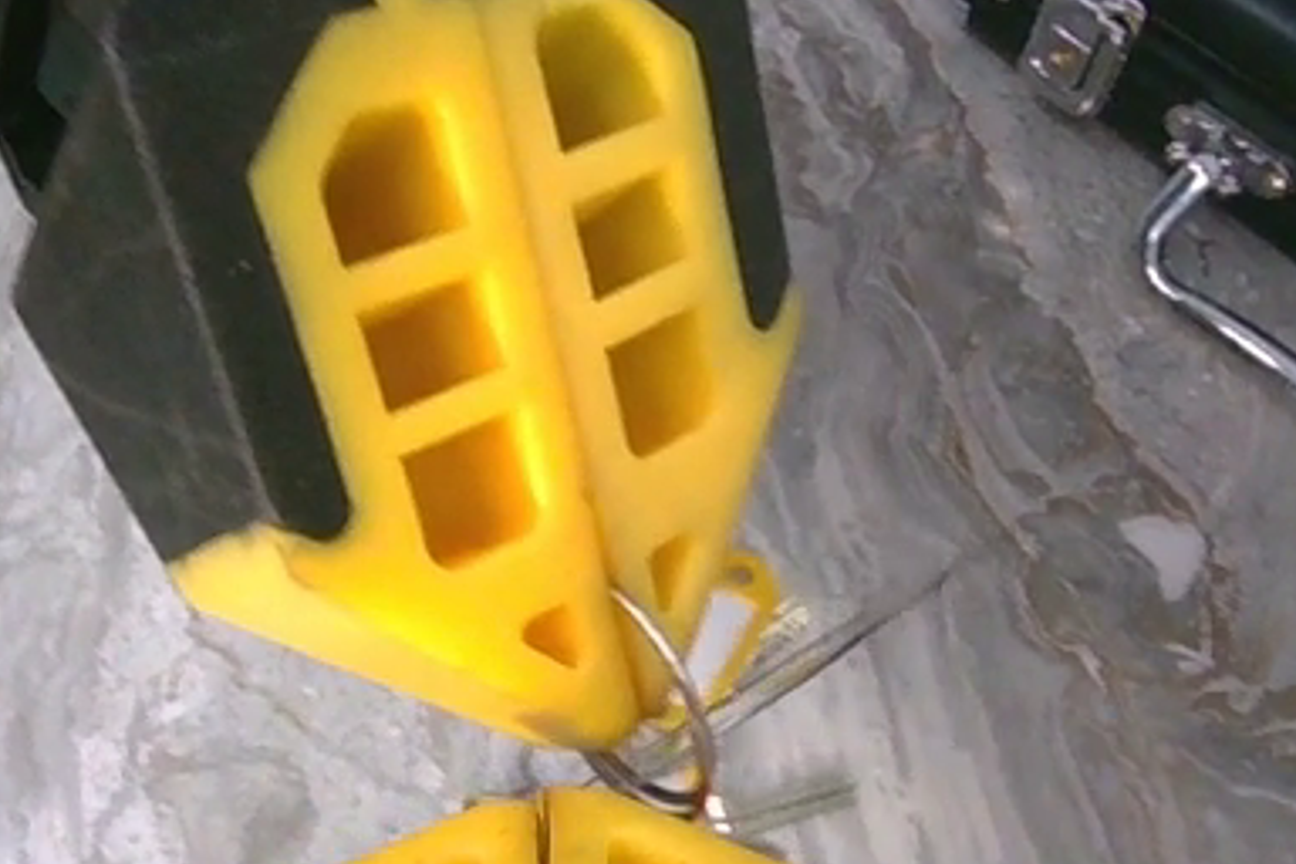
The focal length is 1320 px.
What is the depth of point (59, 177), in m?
0.095
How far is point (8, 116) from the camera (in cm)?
12.5
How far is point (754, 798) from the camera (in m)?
0.278
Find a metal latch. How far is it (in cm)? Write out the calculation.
Location: (1088, 21)
Edge pixels: (1037, 20), (1121, 63)
Size in pixels = sqrt((1121 - 1037)^2 + (63 - 20)^2) = 94 px
Real size ≈ 2.6 cm
Distance from the camera = focal length * real size / size in pixels = 1320 * 2.6 / 94 = 36.5 cm
